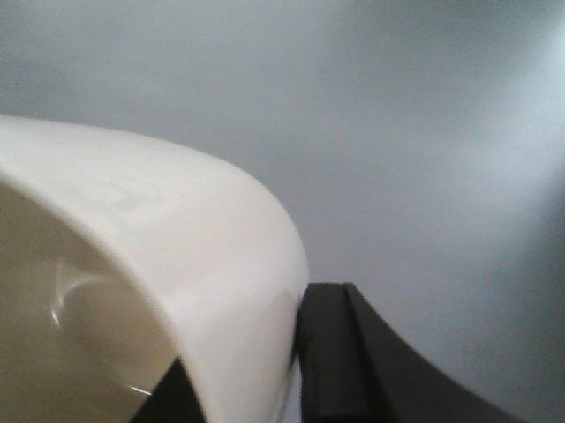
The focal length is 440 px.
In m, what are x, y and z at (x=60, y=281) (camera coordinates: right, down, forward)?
(-0.079, 0.030, 0.157)

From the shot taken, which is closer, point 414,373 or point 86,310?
point 414,373

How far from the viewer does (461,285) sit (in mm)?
1167

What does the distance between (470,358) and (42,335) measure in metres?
1.16

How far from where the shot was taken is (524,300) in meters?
1.19

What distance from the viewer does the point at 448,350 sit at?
1.12 metres

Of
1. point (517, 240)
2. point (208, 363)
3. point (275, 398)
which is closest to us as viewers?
point (208, 363)

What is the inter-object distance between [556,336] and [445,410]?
51.36 inches

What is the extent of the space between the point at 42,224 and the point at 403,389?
0.415 feet

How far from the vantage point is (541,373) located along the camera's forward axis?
3.529 feet

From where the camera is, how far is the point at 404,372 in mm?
78

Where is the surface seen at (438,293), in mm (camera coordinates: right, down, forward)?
(420, 260, 1183)

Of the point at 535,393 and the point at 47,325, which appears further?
the point at 535,393

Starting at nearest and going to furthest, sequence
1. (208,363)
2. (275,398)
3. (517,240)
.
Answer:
(208,363)
(275,398)
(517,240)

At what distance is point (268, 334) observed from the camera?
0.09 meters

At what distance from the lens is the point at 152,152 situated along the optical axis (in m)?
0.14

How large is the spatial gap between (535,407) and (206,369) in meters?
1.20

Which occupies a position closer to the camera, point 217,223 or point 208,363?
point 208,363

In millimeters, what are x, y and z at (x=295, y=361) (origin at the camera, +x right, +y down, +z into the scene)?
(3, 40, 105)

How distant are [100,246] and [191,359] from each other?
0.10 m

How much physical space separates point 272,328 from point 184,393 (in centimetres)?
2.2

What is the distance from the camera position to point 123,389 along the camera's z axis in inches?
6.06

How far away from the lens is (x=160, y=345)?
0.16 m
